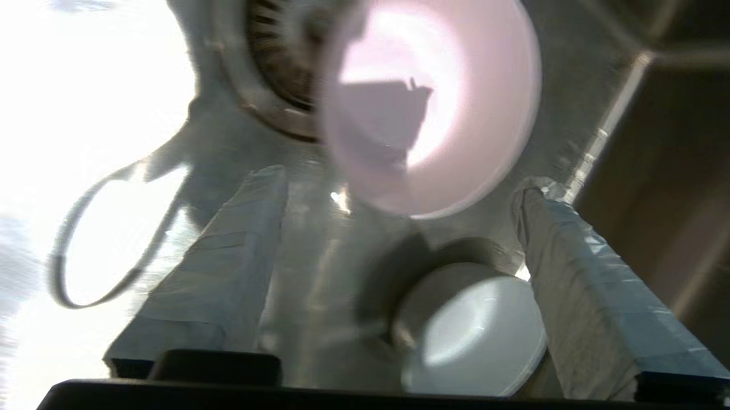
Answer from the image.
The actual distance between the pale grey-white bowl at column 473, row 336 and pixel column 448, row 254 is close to 80 millimeters.
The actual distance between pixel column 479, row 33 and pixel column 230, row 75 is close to 150 millimeters.
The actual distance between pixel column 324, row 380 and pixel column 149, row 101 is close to 217 millimeters.
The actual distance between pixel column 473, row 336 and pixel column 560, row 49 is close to 228 millimeters.
